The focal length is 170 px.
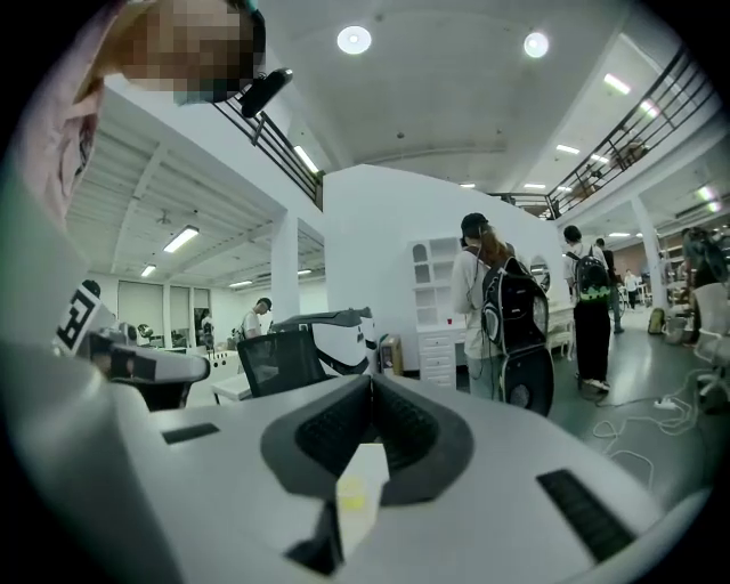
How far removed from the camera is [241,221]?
220.4 cm

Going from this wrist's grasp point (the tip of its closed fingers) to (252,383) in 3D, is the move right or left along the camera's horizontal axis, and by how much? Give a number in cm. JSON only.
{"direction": "left", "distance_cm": 58.0}

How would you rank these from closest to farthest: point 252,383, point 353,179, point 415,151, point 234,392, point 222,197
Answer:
point 252,383 < point 234,392 < point 222,197 < point 353,179 < point 415,151

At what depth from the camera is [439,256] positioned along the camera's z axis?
7.132 feet

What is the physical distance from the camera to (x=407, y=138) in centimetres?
422.0

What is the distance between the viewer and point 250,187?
138.8 centimetres

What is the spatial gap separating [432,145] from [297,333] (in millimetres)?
6515

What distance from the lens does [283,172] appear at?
183.2 cm

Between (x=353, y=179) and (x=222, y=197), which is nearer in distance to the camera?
(x=222, y=197)

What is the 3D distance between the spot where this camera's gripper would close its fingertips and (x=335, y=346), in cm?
111.4

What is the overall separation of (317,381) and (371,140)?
604.3 cm

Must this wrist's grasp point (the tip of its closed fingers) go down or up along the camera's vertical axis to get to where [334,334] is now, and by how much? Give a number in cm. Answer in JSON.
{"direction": "down", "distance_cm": 26.4}

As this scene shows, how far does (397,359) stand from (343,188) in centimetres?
280.3

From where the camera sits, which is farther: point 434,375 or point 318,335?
point 434,375

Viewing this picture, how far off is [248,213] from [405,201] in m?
2.371

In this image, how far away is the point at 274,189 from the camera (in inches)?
64.88

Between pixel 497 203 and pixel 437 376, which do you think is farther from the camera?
pixel 497 203

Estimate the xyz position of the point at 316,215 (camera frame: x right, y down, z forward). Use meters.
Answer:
(-0.878, -1.174, 2.514)

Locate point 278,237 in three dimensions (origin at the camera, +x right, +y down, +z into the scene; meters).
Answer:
(-1.095, -0.605, 1.826)

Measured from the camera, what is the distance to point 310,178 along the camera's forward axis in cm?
270.8

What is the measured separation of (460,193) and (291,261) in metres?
2.627

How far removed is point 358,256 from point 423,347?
1570 millimetres

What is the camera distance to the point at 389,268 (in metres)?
2.422

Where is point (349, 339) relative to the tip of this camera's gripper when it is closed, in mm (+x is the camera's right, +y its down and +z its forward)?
(-157, 312, 1107)

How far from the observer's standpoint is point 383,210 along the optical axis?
2.518m

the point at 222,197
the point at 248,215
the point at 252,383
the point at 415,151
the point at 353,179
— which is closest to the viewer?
the point at 252,383

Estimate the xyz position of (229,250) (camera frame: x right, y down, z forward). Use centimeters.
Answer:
(-269.8, -73.9, 266.3)
